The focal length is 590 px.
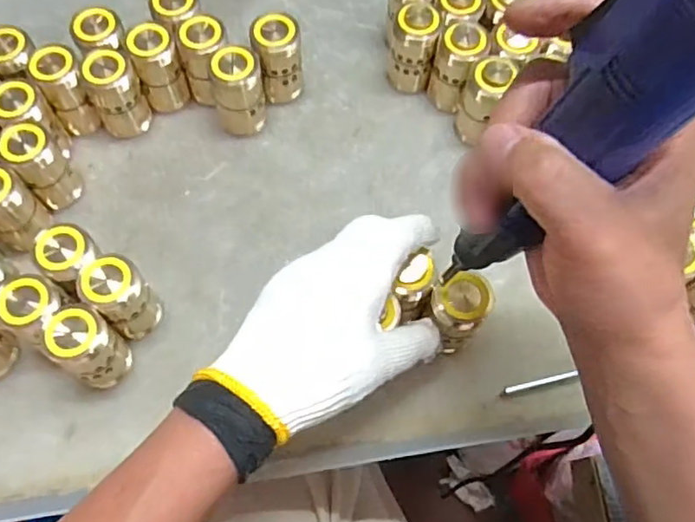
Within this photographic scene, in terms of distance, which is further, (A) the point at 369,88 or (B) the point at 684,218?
(A) the point at 369,88

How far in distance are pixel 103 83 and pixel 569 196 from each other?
364 millimetres

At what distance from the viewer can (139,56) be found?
0.456 m

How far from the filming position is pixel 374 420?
40.2 cm

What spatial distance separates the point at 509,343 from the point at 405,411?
95 mm

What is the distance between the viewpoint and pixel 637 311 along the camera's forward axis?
0.778 ft

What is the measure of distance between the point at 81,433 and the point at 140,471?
134 millimetres

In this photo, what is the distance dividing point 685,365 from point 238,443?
0.204m

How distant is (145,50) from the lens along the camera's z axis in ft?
1.501

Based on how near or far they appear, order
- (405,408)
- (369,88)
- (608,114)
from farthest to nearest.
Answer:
1. (369,88)
2. (405,408)
3. (608,114)

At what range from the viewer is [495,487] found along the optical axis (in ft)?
3.574

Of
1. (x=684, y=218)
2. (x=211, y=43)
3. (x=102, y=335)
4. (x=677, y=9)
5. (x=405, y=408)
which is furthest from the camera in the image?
(x=211, y=43)

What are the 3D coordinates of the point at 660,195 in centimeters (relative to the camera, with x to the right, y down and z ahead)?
(11.7, -2.4, 22.9)

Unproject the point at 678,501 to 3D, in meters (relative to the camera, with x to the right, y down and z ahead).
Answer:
(0.152, 0.112, 0.272)

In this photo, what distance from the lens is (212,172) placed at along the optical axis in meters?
0.480

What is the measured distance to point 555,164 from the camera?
21.6cm

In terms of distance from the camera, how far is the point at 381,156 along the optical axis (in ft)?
1.615

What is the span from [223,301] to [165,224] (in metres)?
0.080

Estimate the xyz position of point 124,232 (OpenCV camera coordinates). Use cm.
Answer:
(-17.2, -2.1, 45.1)

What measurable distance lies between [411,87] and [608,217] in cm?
34.0

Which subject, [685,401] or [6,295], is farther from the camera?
[6,295]

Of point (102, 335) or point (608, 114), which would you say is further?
point (102, 335)

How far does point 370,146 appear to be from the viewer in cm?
49.5
